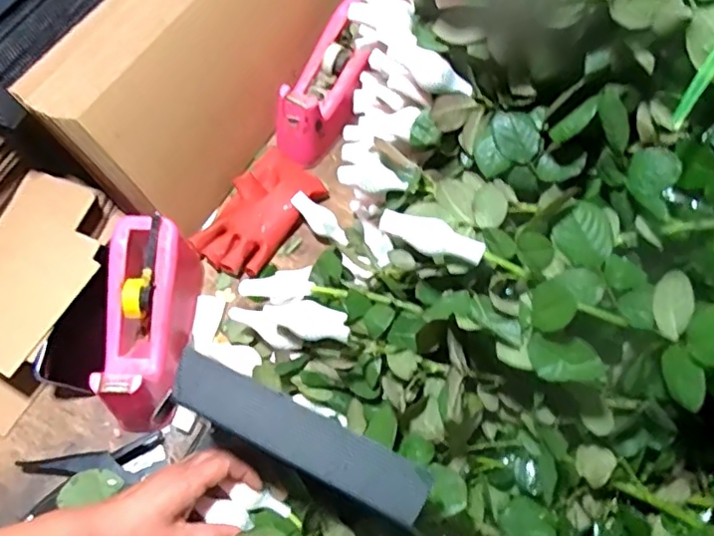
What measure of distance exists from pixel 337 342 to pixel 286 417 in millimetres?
113

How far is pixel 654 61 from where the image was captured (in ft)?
1.46

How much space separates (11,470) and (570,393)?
0.56 m

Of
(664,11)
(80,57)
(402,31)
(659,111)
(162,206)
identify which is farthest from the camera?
(162,206)

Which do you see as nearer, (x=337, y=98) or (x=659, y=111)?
(x=659, y=111)

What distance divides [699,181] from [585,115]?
0.11 meters

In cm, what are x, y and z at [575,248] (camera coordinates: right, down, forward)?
(17.8, -1.6, 48.7)

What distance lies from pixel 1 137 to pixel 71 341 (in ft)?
0.71

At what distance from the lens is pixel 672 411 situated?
0.53 m

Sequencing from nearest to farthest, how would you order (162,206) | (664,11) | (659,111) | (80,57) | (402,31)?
(664,11) → (659,111) → (402,31) → (80,57) → (162,206)

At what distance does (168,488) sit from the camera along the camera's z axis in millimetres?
517

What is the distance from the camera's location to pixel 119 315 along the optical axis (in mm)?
606

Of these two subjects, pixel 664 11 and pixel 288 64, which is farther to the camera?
pixel 288 64

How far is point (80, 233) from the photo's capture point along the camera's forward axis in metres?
0.64

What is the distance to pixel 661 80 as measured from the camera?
46.3 centimetres

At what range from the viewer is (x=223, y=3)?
2.068 ft

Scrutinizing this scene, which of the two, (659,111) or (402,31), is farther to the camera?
(402,31)

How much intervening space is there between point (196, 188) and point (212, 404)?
1.176 ft

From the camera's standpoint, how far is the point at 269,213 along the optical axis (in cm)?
71.2

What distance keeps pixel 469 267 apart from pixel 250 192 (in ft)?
1.07

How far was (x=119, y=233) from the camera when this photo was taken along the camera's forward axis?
61.6 cm

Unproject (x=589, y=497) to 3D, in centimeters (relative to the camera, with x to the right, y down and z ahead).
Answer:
(21.6, 21.3, 55.5)

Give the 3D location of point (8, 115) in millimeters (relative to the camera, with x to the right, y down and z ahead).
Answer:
(-343, -150, 588)
